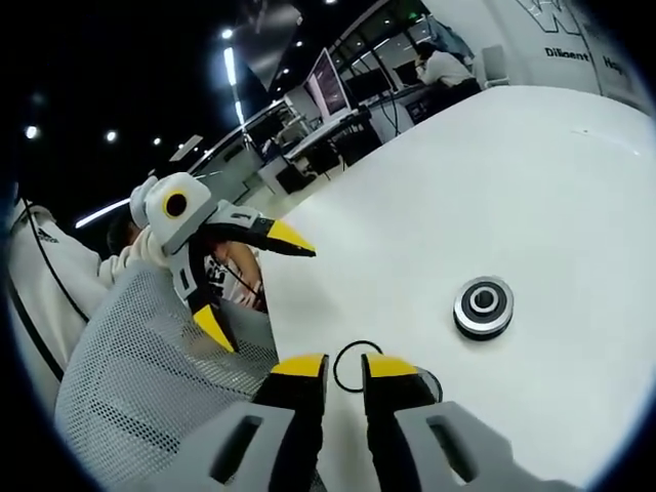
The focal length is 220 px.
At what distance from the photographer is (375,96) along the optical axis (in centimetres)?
194.6

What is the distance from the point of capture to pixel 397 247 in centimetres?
22.7

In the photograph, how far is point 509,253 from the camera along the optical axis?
14.0cm

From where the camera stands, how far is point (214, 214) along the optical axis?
0.685 feet

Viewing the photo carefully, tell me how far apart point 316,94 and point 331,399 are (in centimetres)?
96.7

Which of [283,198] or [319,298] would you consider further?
[283,198]

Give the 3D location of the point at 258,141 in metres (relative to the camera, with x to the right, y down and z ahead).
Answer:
(-1.267, -1.803, 3.083)

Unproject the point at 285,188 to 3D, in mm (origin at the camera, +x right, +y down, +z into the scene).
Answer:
(-870, -1097, 3561)

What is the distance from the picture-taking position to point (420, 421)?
4.6 cm

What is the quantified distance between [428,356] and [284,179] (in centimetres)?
372.4

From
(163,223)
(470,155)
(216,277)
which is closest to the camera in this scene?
(163,223)

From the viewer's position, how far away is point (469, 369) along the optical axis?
0.10 m

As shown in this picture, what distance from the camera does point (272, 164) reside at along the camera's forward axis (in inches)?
131.53

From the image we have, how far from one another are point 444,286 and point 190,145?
533.1 centimetres

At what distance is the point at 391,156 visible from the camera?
0.45 meters

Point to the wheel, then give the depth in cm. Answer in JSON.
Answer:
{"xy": [484, 308], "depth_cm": 11.1}

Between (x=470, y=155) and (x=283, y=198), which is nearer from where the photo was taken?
(x=470, y=155)

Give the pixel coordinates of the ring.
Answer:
(355,361)

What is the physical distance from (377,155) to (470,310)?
47.1 cm
